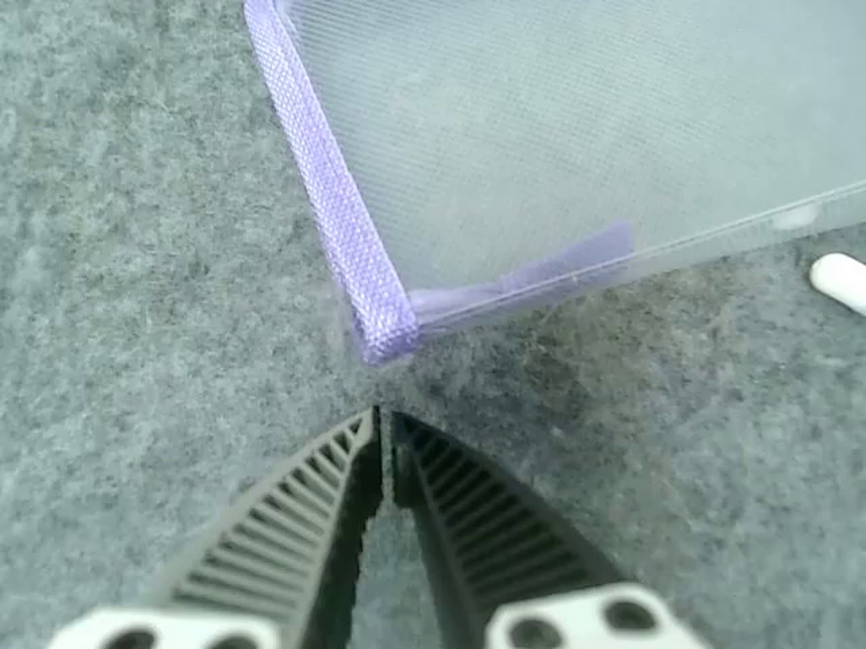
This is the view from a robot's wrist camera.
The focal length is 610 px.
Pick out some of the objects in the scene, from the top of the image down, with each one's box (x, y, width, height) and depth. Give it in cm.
1. clear purple-trimmed pouch: [245, 0, 621, 362]; 17.7 cm
2. white plastic stick: [811, 253, 55, 63]; 17.1 cm

